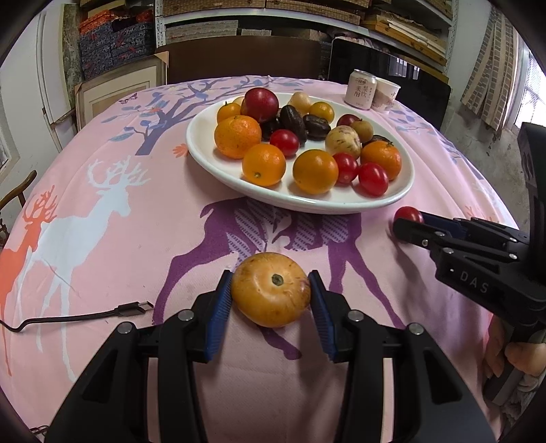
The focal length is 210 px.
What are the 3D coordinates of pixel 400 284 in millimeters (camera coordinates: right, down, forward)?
(103, 48, 137)

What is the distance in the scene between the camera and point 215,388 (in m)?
0.088

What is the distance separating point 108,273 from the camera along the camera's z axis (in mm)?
122

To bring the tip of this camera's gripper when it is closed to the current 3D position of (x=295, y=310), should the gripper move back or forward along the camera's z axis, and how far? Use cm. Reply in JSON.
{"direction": "back", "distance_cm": 3.0}

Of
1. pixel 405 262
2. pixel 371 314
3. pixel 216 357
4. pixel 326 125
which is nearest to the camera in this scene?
pixel 216 357

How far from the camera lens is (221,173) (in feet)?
0.466

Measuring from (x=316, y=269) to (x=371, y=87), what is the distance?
44.2 cm

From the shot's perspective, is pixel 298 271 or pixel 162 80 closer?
pixel 298 271

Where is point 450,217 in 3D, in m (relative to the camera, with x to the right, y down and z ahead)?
(0.221, -0.008, 0.186)

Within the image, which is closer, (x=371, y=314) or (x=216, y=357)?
(x=216, y=357)

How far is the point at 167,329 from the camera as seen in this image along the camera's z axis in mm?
67

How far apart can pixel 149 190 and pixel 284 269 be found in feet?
0.509

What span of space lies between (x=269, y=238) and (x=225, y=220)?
0.038 m

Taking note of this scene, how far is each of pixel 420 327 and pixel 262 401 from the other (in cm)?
9.0

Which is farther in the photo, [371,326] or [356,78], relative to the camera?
[356,78]

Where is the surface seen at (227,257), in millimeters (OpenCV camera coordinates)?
(-30, 24, 145)

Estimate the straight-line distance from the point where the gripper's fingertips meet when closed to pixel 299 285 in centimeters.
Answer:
2.9

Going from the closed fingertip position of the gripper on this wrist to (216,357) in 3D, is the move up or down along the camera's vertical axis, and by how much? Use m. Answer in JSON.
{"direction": "down", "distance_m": 0.042}

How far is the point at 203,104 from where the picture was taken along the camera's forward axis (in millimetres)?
326

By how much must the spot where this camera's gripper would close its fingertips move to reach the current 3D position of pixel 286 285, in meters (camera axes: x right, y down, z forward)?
(0.009, -0.003, -0.027)

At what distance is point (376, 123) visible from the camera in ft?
0.829

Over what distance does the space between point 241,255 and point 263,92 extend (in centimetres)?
16.4

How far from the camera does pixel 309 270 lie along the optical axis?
0.470 ft

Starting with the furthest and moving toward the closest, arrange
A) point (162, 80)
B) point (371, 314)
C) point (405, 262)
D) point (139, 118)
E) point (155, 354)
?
1. point (162, 80)
2. point (139, 118)
3. point (405, 262)
4. point (371, 314)
5. point (155, 354)

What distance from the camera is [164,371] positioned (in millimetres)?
47

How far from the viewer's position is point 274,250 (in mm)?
152
